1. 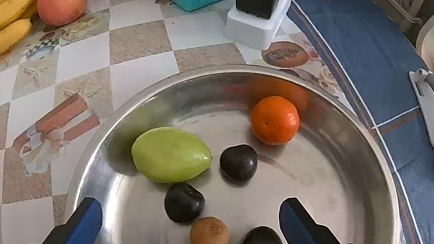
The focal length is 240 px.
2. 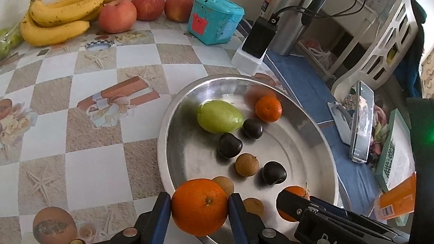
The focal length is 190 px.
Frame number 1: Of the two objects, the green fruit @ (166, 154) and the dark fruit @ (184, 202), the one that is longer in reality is the green fruit.
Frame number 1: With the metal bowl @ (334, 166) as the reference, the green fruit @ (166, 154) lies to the left in the picture.
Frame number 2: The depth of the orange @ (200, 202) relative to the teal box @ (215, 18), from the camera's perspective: closer.
